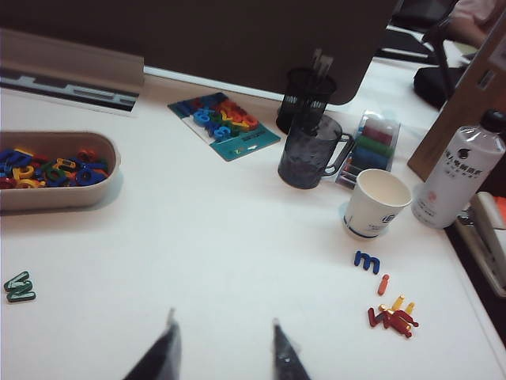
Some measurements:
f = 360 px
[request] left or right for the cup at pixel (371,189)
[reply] Right
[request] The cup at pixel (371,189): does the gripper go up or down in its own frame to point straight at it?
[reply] Down
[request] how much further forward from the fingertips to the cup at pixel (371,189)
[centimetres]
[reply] Approx. 37.2 cm
